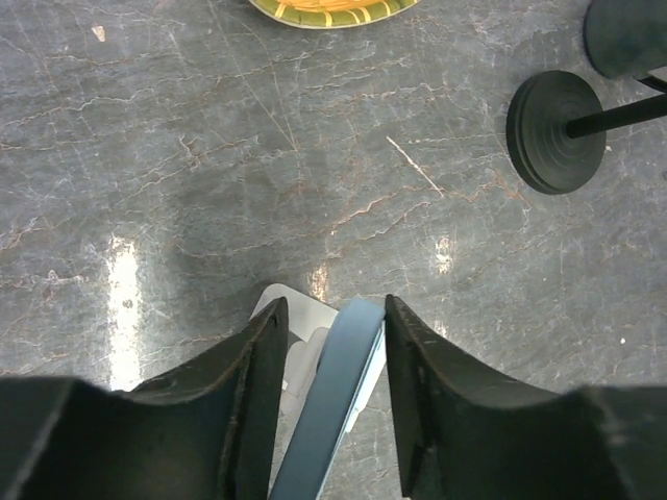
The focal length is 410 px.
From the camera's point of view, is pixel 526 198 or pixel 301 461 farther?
pixel 526 198

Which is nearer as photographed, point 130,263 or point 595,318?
point 130,263

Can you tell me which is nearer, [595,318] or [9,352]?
[9,352]

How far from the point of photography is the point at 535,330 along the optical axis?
383mm

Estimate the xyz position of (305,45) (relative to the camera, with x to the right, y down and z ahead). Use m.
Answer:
(-0.024, -0.147, 0.290)

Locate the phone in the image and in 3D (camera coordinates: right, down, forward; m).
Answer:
(336, 401), at (-0.001, 0.040, 0.109)

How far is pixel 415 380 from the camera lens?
83 mm

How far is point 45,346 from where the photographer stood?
9.37 inches

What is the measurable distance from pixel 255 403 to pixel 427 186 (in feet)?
0.90

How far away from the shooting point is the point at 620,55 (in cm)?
37.1

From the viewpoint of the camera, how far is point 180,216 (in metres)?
0.26

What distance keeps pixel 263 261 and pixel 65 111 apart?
148mm

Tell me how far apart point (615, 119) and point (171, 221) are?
0.34 m

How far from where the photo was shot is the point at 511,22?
35.8 cm

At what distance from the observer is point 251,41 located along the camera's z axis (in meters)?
0.28

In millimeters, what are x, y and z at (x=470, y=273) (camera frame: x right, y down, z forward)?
(113, 19, 352)

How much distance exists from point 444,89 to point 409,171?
0.08m

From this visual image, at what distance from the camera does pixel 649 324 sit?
17.63 inches
